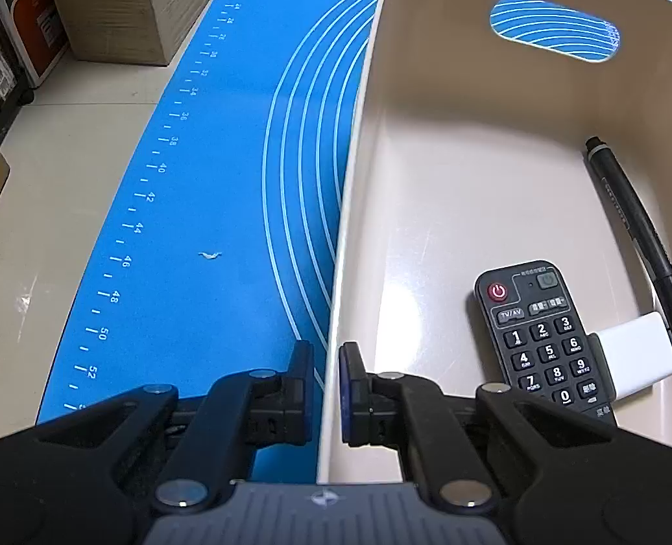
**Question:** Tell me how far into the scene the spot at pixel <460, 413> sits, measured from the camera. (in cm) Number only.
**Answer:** 9.6

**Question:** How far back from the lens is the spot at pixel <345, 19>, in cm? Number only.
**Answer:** 32.3

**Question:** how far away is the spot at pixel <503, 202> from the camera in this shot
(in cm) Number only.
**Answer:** 26.3

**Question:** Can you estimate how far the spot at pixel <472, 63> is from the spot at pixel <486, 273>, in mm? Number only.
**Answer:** 123

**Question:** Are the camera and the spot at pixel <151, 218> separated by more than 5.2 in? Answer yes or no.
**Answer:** Yes

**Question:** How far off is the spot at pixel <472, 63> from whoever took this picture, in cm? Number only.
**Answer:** 25.2

